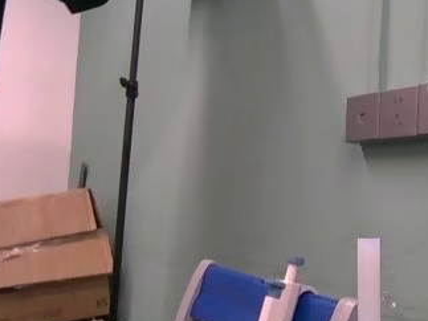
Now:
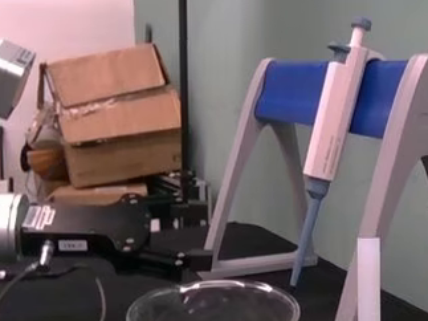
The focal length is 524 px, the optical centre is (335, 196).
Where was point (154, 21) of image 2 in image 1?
[90, 161]
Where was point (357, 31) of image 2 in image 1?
[291, 267]
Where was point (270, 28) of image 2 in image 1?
[208, 189]
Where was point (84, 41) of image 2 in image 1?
[14, 176]
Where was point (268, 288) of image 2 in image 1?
out of view
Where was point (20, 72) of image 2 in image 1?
out of view
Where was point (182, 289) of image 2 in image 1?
out of view
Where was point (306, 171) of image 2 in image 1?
out of view
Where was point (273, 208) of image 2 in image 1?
out of view
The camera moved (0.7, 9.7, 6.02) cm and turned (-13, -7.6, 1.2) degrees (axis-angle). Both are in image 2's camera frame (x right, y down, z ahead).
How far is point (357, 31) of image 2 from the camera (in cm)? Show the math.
Same point in image 1: (291, 267)
Lens distortion: small
Without the rotation = (291, 267) rotated by (13, 7.6, -1.2) degrees = (361, 148)
Parallax in y = 148 - 31 = 117 px
Pixels from centre = 148 - 196 = -48 px
Depth = (focal length * move down - pixels from centre * move ahead) / parallax = (524 * 9.7 - (-48) * 6.02) / 117 = (5082.8 - (-288.96)) / 117 = 5371.76 / 117 = 45.9 cm
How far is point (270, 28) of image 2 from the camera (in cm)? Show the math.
Same point in image 1: (208, 189)
Lens distortion: small
Without the rotation = (208, 189) rotated by (13, 7.6, -1.2) degrees = (276, 71)
Parallax in y = 71 - 28 = 43 px
Pixels from centre = 71 - 196 = -125 px
Depth = (focal length * move down - pixels from centre * move ahead) / parallax = (524 * 9.7 - (-125) * 6.02) / 43 = (5082.8 - (-752.5)) / 43 = 5835.3 / 43 = 135.7 cm
